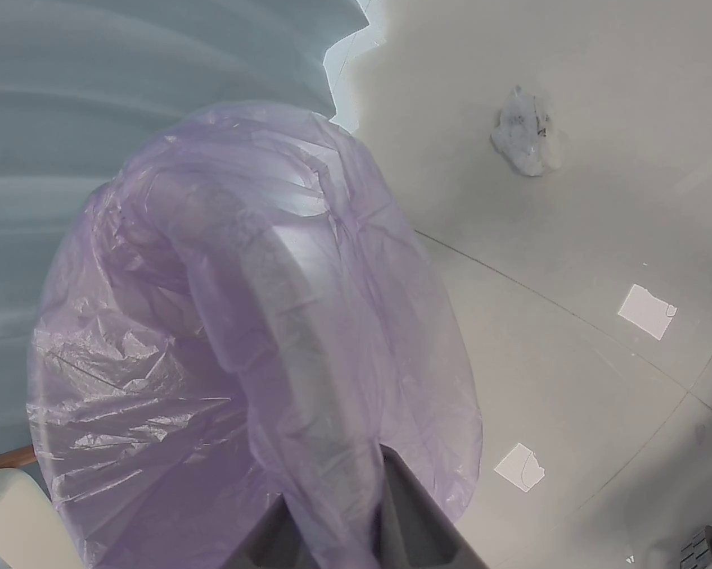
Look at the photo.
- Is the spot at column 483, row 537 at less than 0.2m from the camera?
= No
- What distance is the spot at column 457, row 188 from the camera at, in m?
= 0.441
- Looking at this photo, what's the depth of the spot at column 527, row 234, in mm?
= 383
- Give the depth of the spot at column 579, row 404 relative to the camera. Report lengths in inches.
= 13.3
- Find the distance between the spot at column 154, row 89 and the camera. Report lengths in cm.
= 33.9
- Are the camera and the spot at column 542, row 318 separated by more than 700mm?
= No
